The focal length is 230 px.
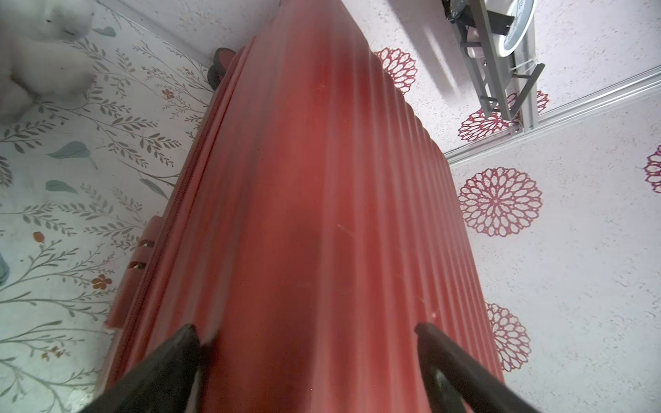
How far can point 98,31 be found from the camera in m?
0.284

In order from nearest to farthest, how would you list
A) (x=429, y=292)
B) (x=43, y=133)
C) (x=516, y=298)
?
(x=429, y=292)
(x=43, y=133)
(x=516, y=298)

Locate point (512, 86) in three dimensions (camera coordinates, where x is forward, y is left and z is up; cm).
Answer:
(46.1, -39.7, 22.3)

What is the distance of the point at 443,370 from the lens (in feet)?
0.259

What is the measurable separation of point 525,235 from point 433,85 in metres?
0.491

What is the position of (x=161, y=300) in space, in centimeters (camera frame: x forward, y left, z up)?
(13.5, 8.9, -5.2)

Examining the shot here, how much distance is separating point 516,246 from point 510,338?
0.243m

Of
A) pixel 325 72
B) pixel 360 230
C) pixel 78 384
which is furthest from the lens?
pixel 78 384

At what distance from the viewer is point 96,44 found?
277mm

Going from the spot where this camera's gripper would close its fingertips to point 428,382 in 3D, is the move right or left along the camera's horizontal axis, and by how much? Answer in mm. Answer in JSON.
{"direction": "right", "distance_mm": 44}

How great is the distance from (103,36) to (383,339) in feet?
1.408

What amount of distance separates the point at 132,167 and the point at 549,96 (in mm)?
903

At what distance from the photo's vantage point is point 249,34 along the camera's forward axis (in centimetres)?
39.3

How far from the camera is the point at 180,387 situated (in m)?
0.080

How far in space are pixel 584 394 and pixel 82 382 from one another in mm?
948

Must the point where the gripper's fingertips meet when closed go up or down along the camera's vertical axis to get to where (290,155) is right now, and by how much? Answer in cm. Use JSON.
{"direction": "up", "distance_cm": 7.3}

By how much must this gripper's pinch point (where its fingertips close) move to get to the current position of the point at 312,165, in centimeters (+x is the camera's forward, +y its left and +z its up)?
(2.3, 0.1, 6.9)

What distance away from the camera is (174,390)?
0.078 meters

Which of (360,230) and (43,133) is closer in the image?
(360,230)

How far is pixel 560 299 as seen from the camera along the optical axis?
594 mm

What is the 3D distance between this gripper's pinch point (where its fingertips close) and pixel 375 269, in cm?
5.2

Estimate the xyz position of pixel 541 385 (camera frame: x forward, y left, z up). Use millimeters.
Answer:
(592, -585, -434)

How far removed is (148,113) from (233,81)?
182 mm

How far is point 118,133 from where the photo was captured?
26.9 cm

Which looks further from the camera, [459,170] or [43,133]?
[459,170]

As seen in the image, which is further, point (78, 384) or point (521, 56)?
point (521, 56)

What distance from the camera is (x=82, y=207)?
0.755 feet
